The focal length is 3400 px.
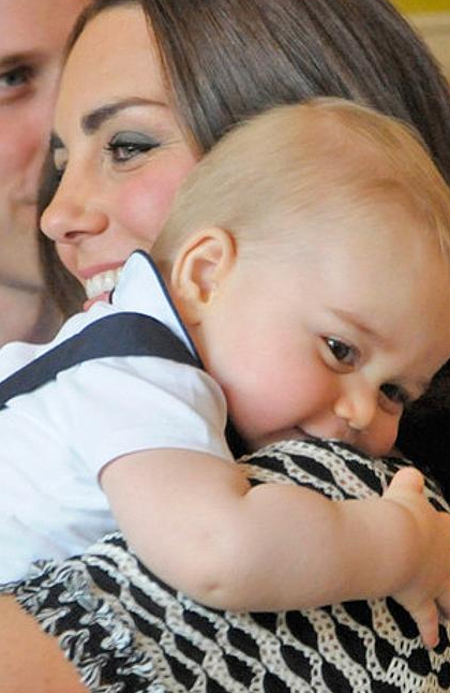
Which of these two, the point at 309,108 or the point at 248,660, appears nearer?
the point at 248,660

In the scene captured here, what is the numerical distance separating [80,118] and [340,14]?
0.25m

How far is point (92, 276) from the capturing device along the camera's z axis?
2.96 meters

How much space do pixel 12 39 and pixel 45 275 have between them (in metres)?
0.80

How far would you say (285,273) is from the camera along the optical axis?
2434mm

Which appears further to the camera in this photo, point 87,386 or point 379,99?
point 379,99

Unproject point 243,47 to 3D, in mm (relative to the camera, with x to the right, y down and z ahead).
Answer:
(16, -254, 2892)

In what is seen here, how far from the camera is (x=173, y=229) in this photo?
8.52 ft

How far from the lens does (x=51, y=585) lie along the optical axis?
7.14ft

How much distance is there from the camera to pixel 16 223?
4.73 meters

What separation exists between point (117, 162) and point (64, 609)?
35.4 inches

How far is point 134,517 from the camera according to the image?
2.13 m

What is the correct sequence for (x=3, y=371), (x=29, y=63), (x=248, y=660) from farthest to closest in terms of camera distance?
1. (x=29, y=63)
2. (x=3, y=371)
3. (x=248, y=660)

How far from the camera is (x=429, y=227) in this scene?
2.51 m

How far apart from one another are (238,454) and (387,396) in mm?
129

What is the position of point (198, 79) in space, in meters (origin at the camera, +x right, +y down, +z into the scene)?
(-0.02, -0.23, 2.88)

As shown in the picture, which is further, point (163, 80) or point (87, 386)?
point (163, 80)

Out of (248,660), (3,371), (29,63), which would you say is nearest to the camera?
(248,660)

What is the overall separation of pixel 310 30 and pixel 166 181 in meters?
0.18

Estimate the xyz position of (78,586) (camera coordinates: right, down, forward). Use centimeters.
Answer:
(-9, 15, 215)

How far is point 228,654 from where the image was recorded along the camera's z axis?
2173 mm

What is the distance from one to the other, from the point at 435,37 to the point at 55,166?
9.12 ft

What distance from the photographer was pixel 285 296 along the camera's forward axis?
7.95 feet
